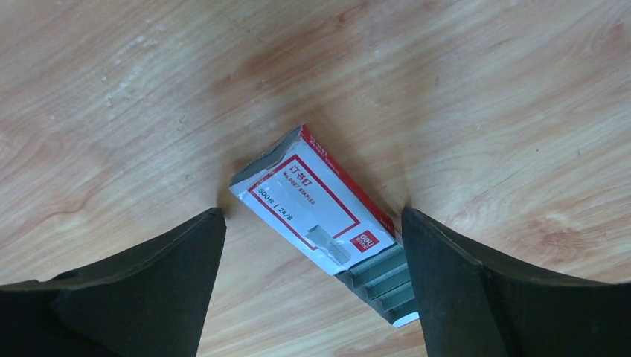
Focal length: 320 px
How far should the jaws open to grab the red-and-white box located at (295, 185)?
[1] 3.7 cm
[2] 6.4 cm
[1] 3.7 cm
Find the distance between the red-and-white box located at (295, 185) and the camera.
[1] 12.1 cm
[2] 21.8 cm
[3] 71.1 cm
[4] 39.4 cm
[1] 12.1 cm
